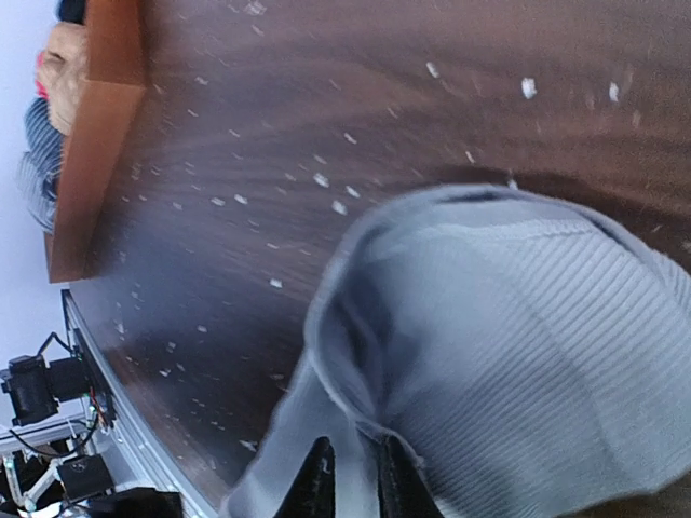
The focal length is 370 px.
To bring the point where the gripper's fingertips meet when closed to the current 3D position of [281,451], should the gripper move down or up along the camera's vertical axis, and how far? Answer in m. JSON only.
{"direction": "down", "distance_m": 0.032}

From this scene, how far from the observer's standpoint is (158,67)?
0.670 feet

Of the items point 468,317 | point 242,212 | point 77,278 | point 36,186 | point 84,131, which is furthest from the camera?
point 77,278

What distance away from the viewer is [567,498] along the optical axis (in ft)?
0.234

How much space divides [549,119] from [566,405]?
0.069m

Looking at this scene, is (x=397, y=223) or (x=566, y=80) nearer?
(x=566, y=80)

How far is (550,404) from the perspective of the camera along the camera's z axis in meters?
0.076

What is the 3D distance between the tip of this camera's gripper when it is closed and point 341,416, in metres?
0.028

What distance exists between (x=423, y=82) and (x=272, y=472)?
0.563 feet

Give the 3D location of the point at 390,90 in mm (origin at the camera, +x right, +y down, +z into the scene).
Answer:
(12, -49, 101)

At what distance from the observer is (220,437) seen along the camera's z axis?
0.188 m

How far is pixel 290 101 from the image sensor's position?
126mm

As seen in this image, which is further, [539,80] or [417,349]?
[417,349]

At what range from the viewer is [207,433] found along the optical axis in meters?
0.200

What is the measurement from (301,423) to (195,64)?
187 mm

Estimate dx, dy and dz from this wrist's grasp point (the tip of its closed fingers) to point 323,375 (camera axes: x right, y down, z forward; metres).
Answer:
(-0.010, -0.020, 0.013)

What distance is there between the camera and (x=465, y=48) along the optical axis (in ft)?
0.277

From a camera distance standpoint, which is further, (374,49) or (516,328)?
(374,49)

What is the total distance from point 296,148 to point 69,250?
14.73 inches

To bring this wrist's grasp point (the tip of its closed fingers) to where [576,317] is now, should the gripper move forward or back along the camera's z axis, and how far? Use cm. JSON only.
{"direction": "back", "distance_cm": 2.0}

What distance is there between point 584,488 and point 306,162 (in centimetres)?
13.2

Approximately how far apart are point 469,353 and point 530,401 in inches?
0.83

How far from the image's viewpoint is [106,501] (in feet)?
0.375

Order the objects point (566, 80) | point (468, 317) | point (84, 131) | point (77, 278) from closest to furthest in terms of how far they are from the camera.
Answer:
point (566, 80) → point (468, 317) → point (84, 131) → point (77, 278)

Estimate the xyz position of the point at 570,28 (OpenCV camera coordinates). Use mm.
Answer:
(54, -56, 67)

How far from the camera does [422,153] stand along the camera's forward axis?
0.317ft

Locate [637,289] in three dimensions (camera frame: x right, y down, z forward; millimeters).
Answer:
(62, 7, 62)
